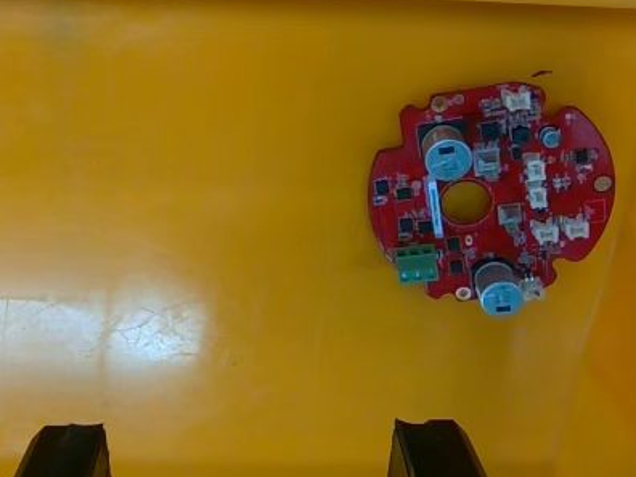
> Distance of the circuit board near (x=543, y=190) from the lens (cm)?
Roughly 23.2 cm
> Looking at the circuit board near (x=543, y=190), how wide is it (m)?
Roughly 0.085 m
